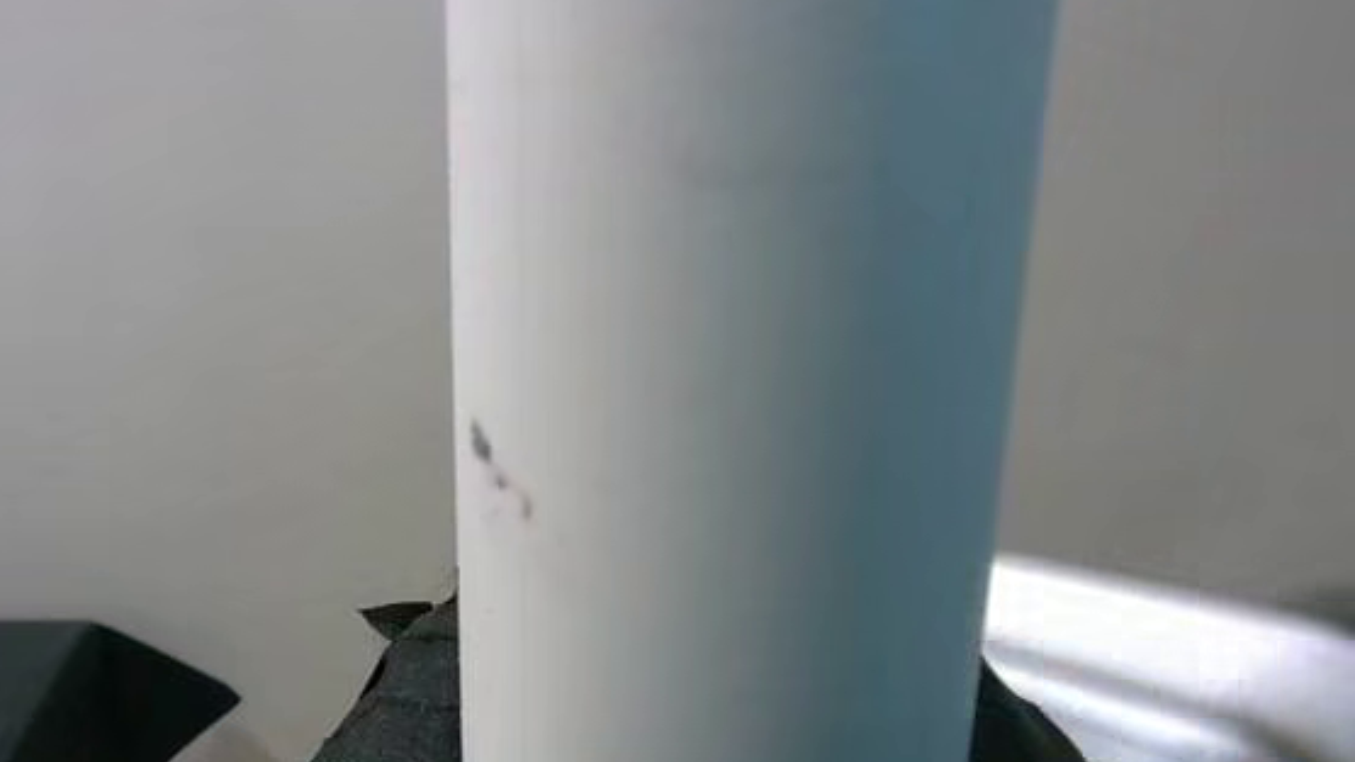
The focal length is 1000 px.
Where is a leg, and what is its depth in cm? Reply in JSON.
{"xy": [748, 551], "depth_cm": 5.4}
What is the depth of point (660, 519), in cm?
5.4
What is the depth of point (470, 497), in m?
0.059
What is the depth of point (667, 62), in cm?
5.1
